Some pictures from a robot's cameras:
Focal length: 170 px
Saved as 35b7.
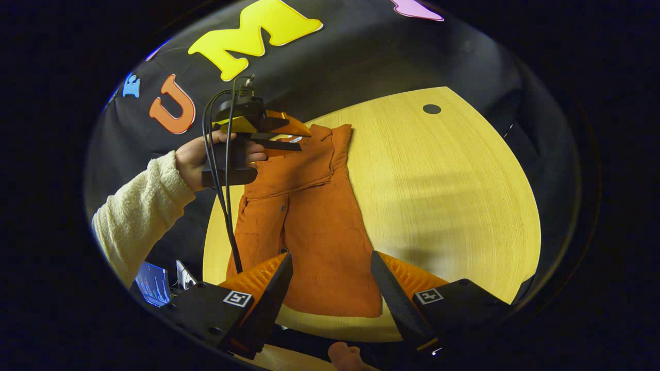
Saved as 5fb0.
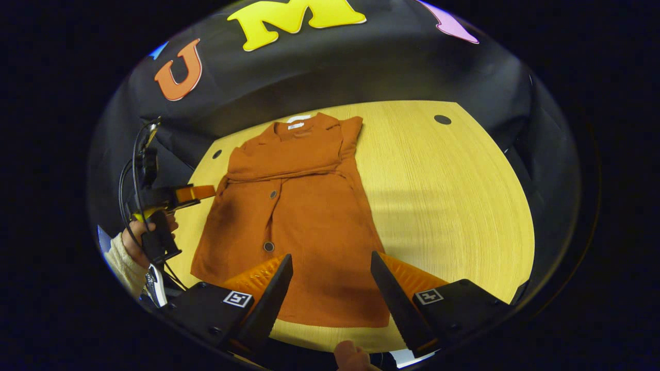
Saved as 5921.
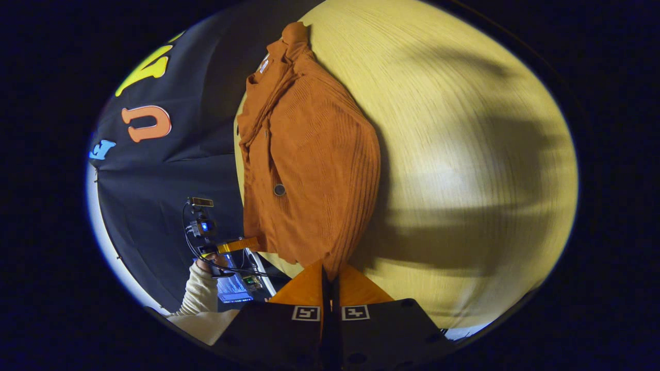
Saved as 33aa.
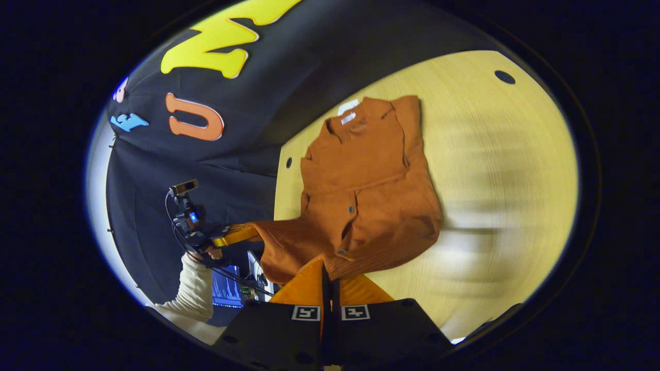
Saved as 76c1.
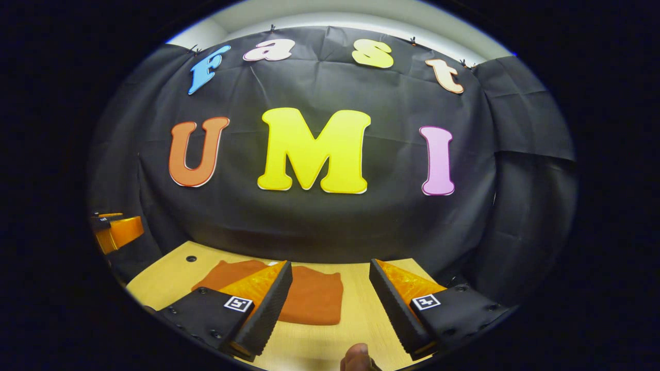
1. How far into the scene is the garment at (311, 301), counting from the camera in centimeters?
The camera's distance to the garment at (311, 301) comes out to 32.4 centimetres.
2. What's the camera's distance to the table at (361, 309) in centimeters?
The range from the camera to the table at (361, 309) is 31.7 centimetres.
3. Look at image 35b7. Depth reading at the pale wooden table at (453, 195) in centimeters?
The pale wooden table at (453, 195) lies at roughly 25.4 centimetres from the camera.
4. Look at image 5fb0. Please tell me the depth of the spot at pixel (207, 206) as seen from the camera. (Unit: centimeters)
Along the camera's viewing axis, the spot at pixel (207, 206) is 41.4 centimetres out.
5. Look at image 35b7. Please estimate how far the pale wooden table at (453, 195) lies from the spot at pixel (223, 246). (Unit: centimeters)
The distance separating the pale wooden table at (453, 195) and the spot at pixel (223, 246) is roughly 73.4 centimetres.
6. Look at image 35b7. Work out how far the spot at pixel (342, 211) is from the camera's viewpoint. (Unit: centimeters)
The estimated depth of the spot at pixel (342, 211) from the camera is 34.7 centimetres.
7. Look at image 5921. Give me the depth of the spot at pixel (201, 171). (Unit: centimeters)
The depth of the spot at pixel (201, 171) is 81.9 centimetres.
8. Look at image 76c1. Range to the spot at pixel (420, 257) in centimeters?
The camera's distance to the spot at pixel (420, 257) comes out to 57.2 centimetres.
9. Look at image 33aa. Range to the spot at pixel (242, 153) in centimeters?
From where the picture was taken, the spot at pixel (242, 153) is about 79.0 centimetres away.
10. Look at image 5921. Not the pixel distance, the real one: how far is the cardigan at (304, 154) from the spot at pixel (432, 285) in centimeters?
The vector from the cardigan at (304, 154) to the spot at pixel (432, 285) has a length of 22.3 centimetres.
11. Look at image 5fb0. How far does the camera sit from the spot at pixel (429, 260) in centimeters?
From where the picture was taken, the spot at pixel (429, 260) is about 21.0 centimetres away.
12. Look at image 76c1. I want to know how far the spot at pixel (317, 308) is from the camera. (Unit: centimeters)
The z-distance from the camera to the spot at pixel (317, 308) is 29.5 centimetres.
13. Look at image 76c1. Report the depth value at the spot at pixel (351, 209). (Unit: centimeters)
The distance between the lens and the spot at pixel (351, 209) is 46.8 centimetres.
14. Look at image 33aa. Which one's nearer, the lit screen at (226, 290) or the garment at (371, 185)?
Looking at the lit screen at (226, 290) and the garment at (371, 185), the camera sits closer to the garment.
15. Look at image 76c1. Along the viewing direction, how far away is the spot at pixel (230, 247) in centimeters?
The z-distance from the camera to the spot at pixel (230, 247) is 46.8 centimetres.
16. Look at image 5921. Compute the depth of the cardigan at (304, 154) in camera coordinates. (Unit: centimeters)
The cardigan at (304, 154) appears at a camera distance of 21.1 centimetres.
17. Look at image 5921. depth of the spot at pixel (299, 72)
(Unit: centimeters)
Measured from the camera, the spot at pixel (299, 72) is 18.3 centimetres away.
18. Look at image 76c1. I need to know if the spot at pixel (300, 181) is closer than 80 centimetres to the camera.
yes
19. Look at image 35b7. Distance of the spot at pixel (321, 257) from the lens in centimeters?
From the look of it, the spot at pixel (321, 257) is 31.4 centimetres from the camera.
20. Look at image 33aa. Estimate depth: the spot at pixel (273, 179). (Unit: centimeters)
From the look of it, the spot at pixel (273, 179) is 103.8 centimetres from the camera.
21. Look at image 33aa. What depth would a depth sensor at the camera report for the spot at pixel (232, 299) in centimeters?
The range from the camera to the spot at pixel (232, 299) is 81.2 centimetres.
